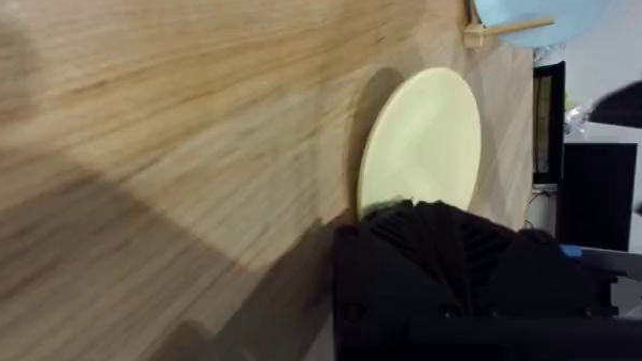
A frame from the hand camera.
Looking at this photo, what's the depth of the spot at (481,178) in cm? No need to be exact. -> 45 centimeters
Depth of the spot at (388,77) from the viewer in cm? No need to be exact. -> 22 centimeters
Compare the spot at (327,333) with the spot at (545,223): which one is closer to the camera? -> The spot at (327,333)
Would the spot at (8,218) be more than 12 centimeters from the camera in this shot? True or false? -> False
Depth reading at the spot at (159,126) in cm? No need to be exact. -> 10 centimeters
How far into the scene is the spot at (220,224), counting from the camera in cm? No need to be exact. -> 12 centimeters
